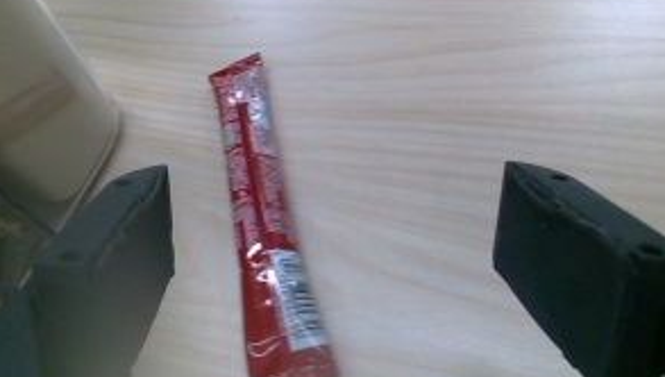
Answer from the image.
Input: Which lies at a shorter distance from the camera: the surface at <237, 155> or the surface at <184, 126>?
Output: The nearer one is the surface at <237, 155>.
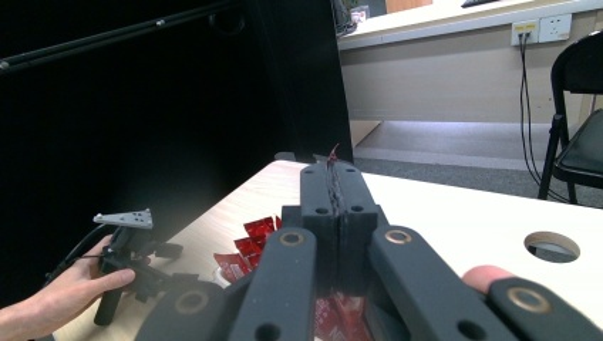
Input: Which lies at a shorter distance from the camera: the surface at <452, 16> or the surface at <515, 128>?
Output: The nearer one is the surface at <452, 16>.
